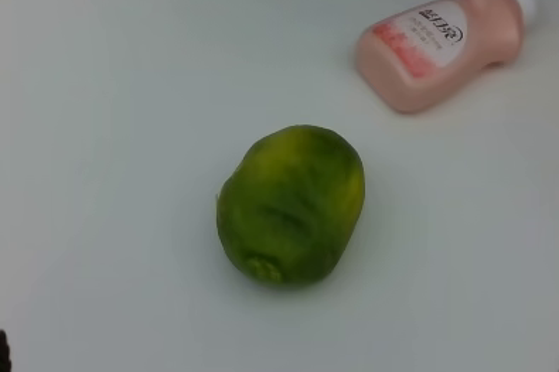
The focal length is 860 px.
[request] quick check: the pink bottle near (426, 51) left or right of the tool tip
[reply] right
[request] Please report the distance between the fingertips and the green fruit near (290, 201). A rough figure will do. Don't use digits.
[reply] twenty-three centimetres
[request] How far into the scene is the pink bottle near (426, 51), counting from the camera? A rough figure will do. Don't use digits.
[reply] forty-three centimetres
